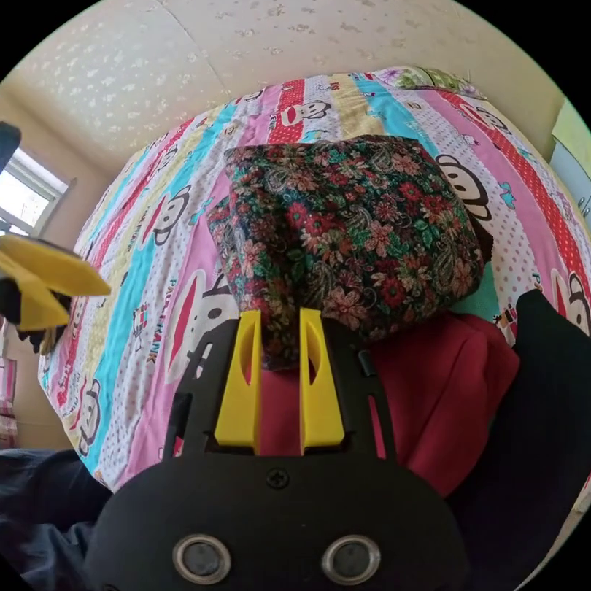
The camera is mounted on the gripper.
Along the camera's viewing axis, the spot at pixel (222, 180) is 46.1 cm out.
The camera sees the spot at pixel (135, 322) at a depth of 35.6 cm.
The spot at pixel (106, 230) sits 62.1 cm from the camera.
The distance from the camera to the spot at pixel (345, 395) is 6.9 cm.
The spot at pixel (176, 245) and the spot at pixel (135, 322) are 19.9 cm apart.
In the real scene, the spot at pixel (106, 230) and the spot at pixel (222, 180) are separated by 64.5 cm, point to point.
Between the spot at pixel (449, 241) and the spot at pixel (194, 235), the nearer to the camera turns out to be the spot at pixel (449, 241).
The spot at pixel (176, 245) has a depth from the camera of 41.0 cm.
